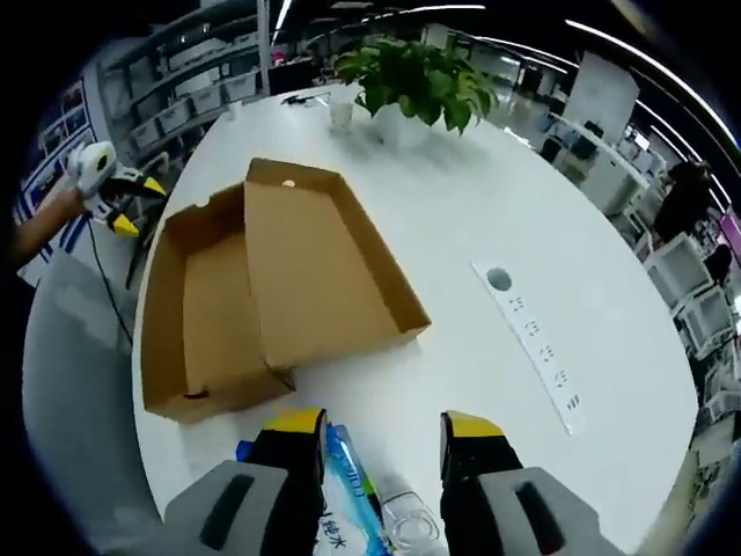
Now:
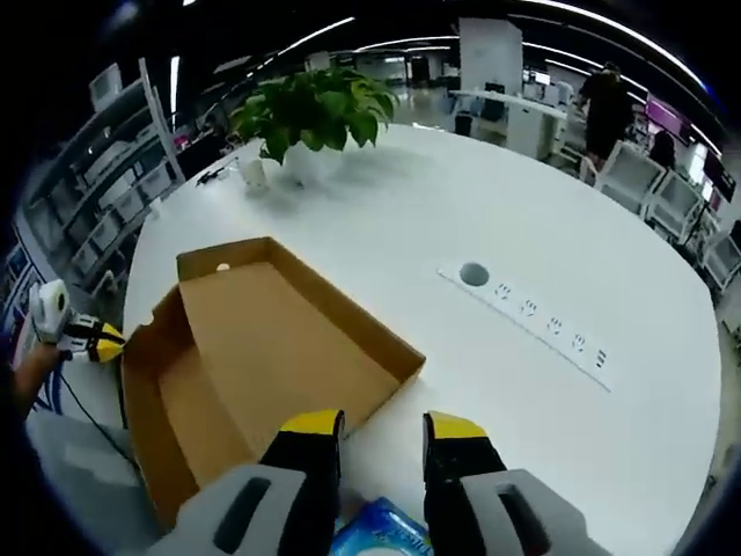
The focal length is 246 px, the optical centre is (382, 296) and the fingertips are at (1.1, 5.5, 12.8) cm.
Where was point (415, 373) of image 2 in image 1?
[416, 330]
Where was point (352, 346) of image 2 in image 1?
[373, 288]
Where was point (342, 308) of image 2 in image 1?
[379, 256]
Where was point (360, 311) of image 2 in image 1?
[394, 264]
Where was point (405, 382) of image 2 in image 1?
[404, 333]
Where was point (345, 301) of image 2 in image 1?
[384, 251]
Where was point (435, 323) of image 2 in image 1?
[451, 303]
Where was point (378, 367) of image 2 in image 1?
[386, 312]
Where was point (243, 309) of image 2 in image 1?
[296, 223]
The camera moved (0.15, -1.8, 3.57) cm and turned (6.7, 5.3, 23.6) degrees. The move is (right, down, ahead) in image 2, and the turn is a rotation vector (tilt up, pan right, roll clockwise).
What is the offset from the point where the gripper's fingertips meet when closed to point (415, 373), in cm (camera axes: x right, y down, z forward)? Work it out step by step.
Same point in image 1: (416, 330)
Lens distortion: too large to triangulate
Estimated depth ≈ 21.0 cm
Right of the camera ≈ 2.9 cm
Down from the camera ≈ 6.8 cm
From the fingertips = (right, down, depth) - fingertips = (2.9, 6.8, 21.0) - (1.1, 5.5, 12.8) = (1.8, 1.3, 8.2) cm
Between the fingers? no
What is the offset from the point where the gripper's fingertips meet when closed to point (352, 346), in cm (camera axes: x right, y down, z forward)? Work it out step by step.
Same point in image 1: (373, 288)
Lens distortion: small
Without the rotation = (373, 288) rotated by (-6.7, -5.3, -23.6) degrees = (354, 325)
Parallax in y = 325 - 346 = -21 px
Pixels from centre = 325 - 296 = 29 px
Depth = (focal length × move down - pixels from centre × move ahead) / parallax = (246 × (-1.8) - 29 × 3.57) / (-21) = (-442.8 - 103.53) / (-21) = -546.33 / (-21) = 26.0 cm
Right of the camera = (x - centre x) × depth / focal length = (352 - 382) × 26.0 / 246 = -3.2 cm
Down from the camera = (y - centre y) × depth / focal length = (346 - 296) × 26.0 / 246 = 5.3 cm
From the fingertips = (right, down, depth) - fingertips = (-3.2, 5.3, 26.0) - (1.1, 5.5, 12.8) = (-4.3, -0.2, 13.2) cm
Between the fingers? no
